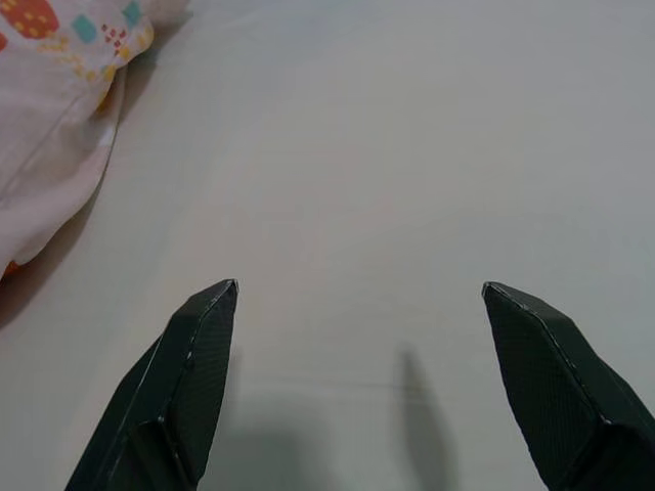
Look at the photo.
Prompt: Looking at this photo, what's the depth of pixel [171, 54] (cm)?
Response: The depth of pixel [171, 54] is 45.8 cm.

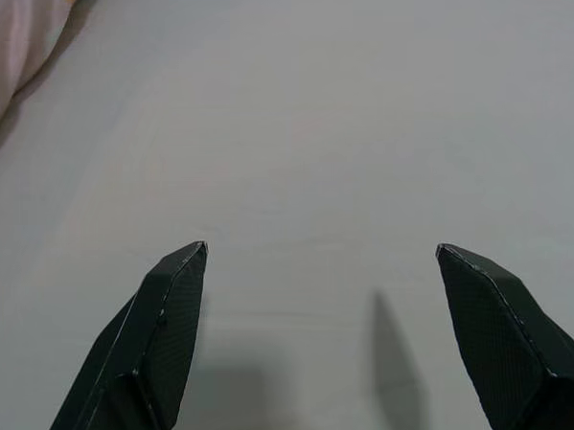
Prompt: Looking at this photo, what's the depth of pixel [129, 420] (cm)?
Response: The depth of pixel [129, 420] is 6.8 cm.

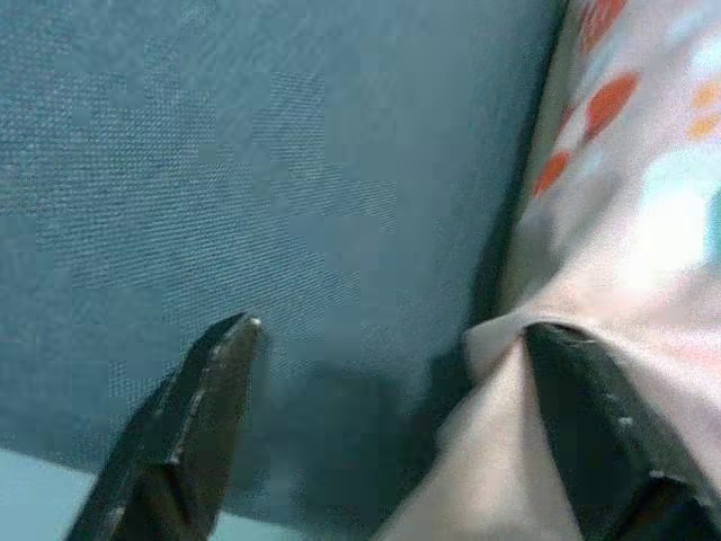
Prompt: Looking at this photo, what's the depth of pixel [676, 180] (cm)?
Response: The depth of pixel [676, 180] is 11.6 cm.

